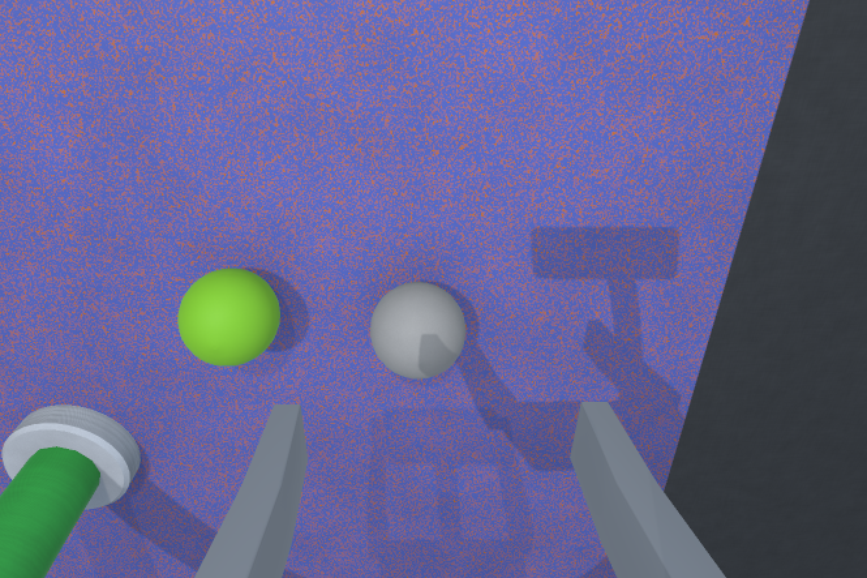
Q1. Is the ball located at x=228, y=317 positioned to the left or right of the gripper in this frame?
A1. left

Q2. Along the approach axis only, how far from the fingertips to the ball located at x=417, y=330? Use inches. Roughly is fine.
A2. ~5 in

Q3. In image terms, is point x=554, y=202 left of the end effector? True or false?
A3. false

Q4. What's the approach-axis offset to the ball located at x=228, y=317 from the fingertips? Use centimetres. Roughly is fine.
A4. ~12 cm

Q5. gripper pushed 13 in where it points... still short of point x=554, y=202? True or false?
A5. false

